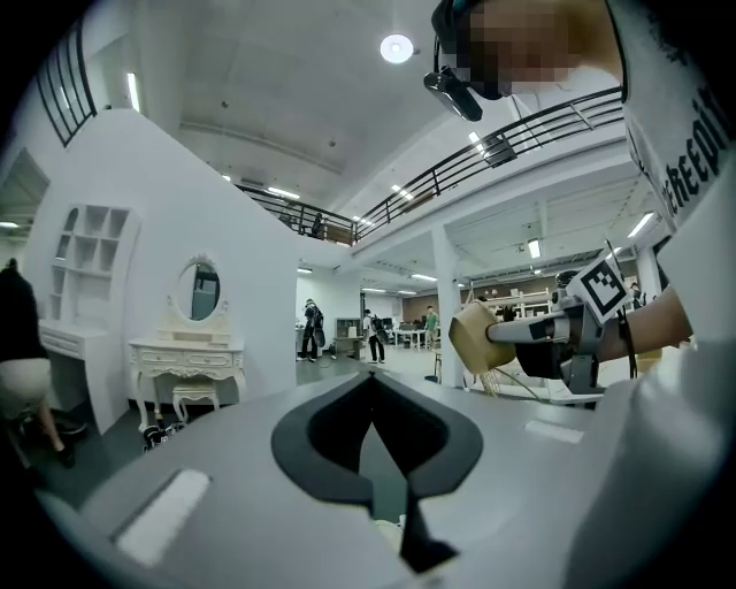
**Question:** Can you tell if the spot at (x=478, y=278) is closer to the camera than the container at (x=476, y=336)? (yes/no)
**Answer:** No

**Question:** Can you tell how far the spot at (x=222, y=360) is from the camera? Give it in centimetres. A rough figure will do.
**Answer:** 104 cm

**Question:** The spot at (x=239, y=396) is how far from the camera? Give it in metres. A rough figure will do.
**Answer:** 1.06 m

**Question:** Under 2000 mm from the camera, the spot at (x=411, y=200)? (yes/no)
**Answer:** No

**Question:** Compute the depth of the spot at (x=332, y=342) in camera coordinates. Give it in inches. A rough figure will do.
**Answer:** 182 in

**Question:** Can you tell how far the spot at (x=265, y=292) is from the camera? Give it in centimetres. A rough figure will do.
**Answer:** 169 cm

